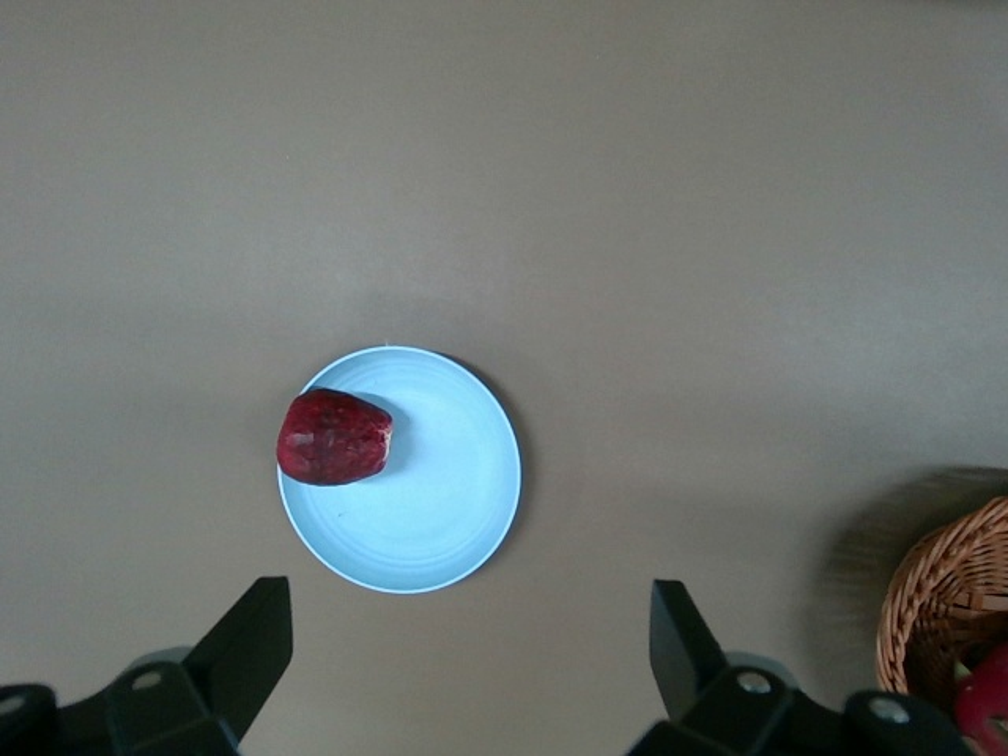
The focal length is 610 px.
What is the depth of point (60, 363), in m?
0.538
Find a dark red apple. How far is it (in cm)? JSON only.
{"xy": [334, 440], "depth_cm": 44.6}
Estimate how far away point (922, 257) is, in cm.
44.9
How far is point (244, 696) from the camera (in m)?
0.125
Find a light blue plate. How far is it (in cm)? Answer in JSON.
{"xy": [411, 528], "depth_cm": 50.4}
